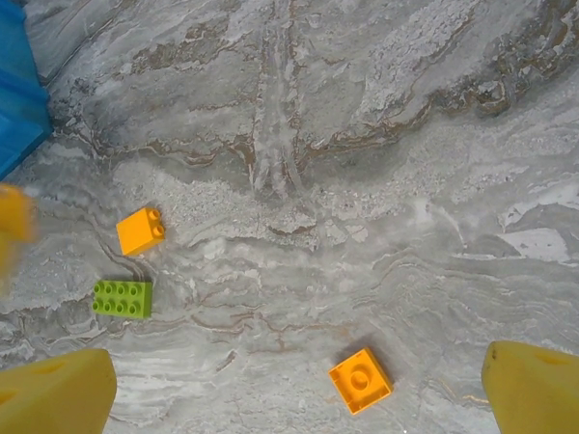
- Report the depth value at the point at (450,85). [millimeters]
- 255 mm
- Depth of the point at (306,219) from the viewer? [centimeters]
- 28.8 cm
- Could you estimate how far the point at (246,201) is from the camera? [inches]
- 12.3 in
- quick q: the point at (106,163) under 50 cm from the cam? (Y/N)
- Y
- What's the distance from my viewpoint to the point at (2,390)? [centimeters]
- 7.1 cm
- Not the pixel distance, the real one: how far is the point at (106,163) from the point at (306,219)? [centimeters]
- 23.5 cm
